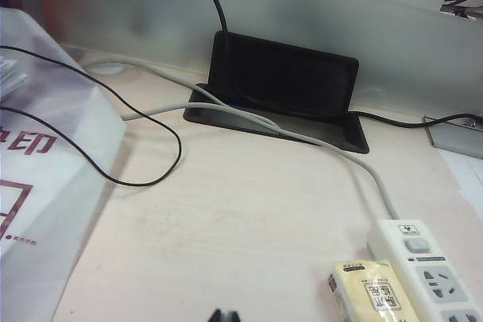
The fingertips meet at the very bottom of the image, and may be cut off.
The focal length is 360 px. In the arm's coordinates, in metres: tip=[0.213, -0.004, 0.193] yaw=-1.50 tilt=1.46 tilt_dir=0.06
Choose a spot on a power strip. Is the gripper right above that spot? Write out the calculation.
Power strip: at (441, 298)
Where the gripper would land: below the picture
Error right in the picture ≈ 0.176 m
Error up in the picture ≈ 0.127 m
Picture right, in the arm's axes = (cos(yaw), sin(yaw)) = (cos(-1.50), sin(-1.50)) = (0.071, -0.997)
Picture up, in the arm's axes = (-sin(yaw), cos(yaw)) = (0.997, 0.071)
Move = error right * picture right + error up * picture up = 0.176 * (0.071, -0.997) + 0.127 * (0.997, 0.071) = (0.139, -0.166) m
Goal = tip + move = (0.213, -0.004) + (0.139, -0.166) = (0.352, -0.170) m
Distance to move = sqrt(0.139^2 + (-0.166)^2) = 0.217 m
Lined up (within 0.02 m)? 0.217 >= 0.02, so no
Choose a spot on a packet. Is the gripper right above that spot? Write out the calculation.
Packet: at (375, 305)
Where the gripper would land: below the picture
Error right in the picture ≈ 0.119 m
Error up in the picture ≈ 0.116 m
Picture right, in the arm's axes = (cos(yaw), sin(yaw)) = (cos(-1.50), sin(-1.50)) = (0.071, -0.997)
Picture up, in the arm's axes = (-sin(yaw), cos(yaw)) = (0.997, 0.071)
Move = error right * picture right + error up * picture up = 0.119 * (0.071, -0.997) + 0.116 * (0.997, 0.071) = (0.124, -0.110) m
Goal = tip + move = (0.213, -0.004) + (0.124, -0.110) = (0.337, -0.114) m
Distance to move = sqrt(0.124^2 + (-0.110)^2) = 0.166 m
Lined up (within 0.02 m)? 0.166 >= 0.02, so no
